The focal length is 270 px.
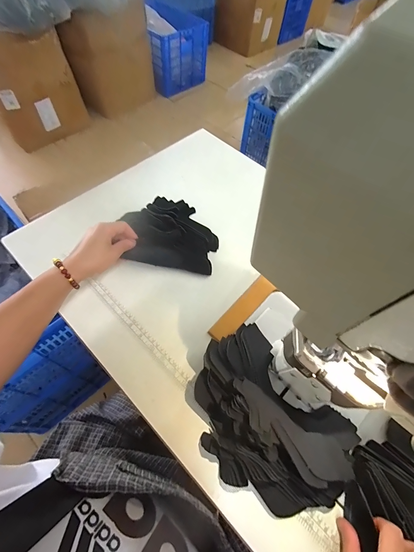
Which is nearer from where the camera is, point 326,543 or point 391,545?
point 391,545

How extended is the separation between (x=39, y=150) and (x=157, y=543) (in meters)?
2.39

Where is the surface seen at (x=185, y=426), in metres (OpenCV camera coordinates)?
(-0.030, 0.212, 0.384)

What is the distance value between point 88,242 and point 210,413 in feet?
1.02

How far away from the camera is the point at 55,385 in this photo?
85.4 centimetres

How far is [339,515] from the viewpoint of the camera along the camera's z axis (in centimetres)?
34.1

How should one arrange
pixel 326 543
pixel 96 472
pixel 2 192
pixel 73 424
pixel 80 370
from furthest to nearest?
pixel 2 192, pixel 80 370, pixel 73 424, pixel 326 543, pixel 96 472

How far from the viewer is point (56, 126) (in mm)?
1935

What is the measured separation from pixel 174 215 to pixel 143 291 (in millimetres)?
149

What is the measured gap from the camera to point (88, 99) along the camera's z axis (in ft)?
6.43

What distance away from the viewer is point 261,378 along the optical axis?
372 millimetres

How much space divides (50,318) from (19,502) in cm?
26.2

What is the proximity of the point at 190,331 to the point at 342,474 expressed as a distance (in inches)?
10.60

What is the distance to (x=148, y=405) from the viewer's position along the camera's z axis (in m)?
0.39

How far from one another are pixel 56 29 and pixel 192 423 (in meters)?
2.23

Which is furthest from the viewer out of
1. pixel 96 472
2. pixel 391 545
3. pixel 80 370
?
pixel 80 370

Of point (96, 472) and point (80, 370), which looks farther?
point (80, 370)

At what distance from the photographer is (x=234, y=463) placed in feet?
1.14

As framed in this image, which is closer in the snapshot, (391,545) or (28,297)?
(391,545)

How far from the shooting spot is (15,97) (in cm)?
162.1

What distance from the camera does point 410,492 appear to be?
350 millimetres

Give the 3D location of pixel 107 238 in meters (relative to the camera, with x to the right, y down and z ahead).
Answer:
(-0.161, -0.061, 0.443)

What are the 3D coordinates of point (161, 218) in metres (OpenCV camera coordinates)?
(-0.083, -0.105, 0.498)
